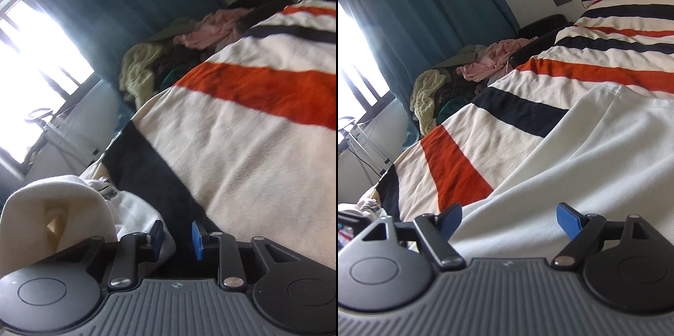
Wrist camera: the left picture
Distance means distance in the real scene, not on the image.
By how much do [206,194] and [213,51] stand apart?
105.1 cm

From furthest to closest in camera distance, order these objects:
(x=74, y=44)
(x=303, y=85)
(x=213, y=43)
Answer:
(x=74, y=44), (x=213, y=43), (x=303, y=85)

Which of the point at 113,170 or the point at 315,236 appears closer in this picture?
the point at 315,236

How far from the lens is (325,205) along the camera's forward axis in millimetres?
85

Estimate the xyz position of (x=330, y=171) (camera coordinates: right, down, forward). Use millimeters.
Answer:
(106, 1, 94)

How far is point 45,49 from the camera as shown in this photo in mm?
1162

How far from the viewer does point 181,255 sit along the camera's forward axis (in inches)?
5.15

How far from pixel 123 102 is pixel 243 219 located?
51.20 inches

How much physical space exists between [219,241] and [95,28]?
157.1 cm

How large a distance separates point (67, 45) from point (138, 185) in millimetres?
1641

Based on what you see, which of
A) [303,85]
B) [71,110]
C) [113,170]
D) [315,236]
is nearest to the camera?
[315,236]

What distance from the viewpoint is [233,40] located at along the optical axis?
0.832 m

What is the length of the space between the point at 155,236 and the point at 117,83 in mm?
1364

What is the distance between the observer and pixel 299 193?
104mm

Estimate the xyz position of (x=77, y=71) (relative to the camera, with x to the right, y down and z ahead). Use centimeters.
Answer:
(-75.4, -80.5, 133.5)

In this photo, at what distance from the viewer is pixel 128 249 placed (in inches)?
3.25

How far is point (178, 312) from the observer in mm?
45

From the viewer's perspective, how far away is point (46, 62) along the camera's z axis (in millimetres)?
1216

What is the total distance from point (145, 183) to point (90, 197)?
12.8 centimetres

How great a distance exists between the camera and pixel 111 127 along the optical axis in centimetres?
140.5

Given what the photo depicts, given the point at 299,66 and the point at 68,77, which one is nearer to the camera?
the point at 299,66

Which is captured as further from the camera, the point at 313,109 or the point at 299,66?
the point at 299,66

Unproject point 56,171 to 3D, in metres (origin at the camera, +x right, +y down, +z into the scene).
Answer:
(-0.911, 0.016, 1.392)
